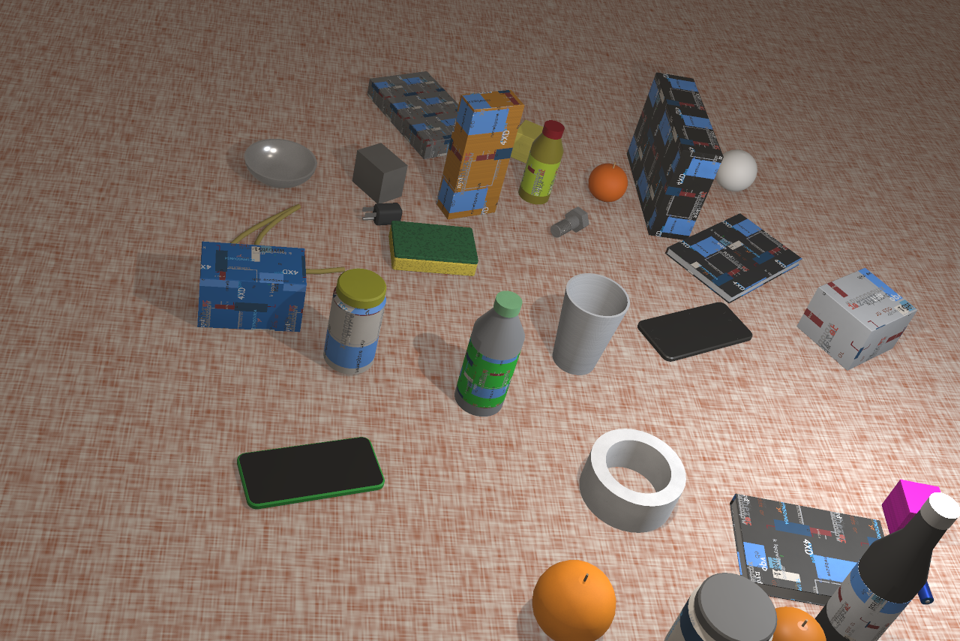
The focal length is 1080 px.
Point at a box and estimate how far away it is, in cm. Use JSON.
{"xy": [856, 318], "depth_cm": 144.8}
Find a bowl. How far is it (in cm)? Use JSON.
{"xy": [280, 163], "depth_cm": 154.9}
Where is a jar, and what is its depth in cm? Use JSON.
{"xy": [355, 321], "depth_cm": 121.4}
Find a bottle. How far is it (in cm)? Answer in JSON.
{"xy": [887, 576], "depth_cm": 103.5}
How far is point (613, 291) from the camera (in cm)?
133.9
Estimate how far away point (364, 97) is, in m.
1.733
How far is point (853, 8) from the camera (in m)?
2.453
